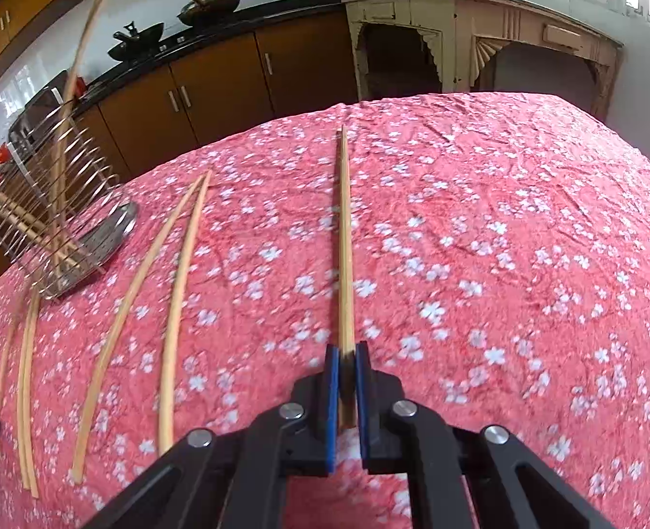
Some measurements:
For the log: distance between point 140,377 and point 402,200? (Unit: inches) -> 7.8
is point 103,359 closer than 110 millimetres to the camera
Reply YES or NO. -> NO
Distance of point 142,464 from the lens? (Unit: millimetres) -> 103
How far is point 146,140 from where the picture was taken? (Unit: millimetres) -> 1107
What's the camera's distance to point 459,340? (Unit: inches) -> 4.8
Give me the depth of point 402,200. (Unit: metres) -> 0.194
